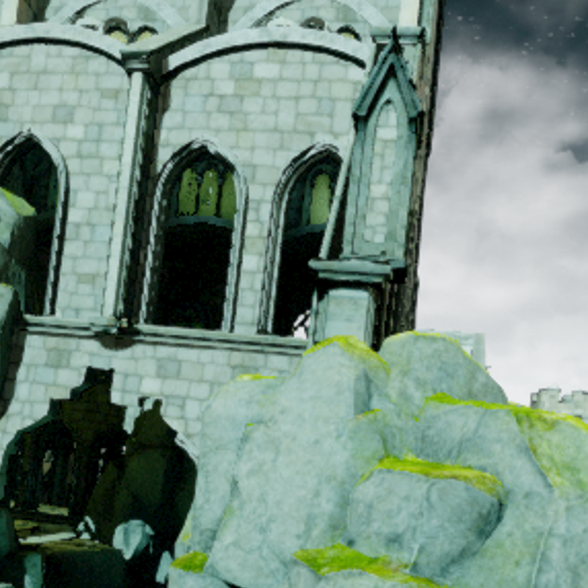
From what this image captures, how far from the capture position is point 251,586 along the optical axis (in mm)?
8147

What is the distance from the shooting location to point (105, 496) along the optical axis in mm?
28332

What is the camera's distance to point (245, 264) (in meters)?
15.7

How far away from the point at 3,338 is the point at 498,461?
12205 millimetres

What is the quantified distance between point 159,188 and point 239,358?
15.1 ft

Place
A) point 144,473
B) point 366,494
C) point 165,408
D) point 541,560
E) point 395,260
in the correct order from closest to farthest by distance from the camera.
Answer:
point 541,560 < point 366,494 < point 395,260 < point 165,408 < point 144,473

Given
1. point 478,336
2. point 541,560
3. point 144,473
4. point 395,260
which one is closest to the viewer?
point 541,560

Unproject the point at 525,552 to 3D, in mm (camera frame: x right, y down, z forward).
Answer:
(2456, 2741, 6534)

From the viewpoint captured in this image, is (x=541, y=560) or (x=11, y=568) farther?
(x=11, y=568)

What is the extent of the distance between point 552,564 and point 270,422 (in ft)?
13.4

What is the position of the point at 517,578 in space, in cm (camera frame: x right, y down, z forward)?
(234, 299, 641)

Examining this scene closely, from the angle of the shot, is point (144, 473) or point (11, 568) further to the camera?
point (144, 473)

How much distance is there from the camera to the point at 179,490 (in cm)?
2767

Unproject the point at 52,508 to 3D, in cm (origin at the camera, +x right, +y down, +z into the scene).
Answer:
(-1283, 1147, 3351)

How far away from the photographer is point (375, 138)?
35.1 feet

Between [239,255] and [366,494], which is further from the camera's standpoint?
[239,255]

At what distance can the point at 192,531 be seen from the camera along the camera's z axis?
9.32 metres

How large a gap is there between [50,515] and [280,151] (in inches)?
907

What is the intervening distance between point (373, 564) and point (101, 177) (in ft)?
42.0

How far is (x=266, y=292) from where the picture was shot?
15268 mm

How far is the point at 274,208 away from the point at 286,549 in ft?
30.2

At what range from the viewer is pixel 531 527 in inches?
262

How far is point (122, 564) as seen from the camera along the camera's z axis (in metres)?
24.4
